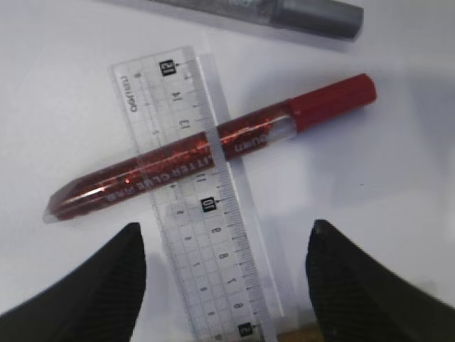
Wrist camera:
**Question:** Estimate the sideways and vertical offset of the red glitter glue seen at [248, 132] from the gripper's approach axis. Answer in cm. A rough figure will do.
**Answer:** It's 1cm right and 3cm up.

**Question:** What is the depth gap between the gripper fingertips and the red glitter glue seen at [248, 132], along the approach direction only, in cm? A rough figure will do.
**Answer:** Around 2cm forward.

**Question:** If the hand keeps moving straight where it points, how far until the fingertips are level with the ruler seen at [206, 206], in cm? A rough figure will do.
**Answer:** Approximately 1cm.

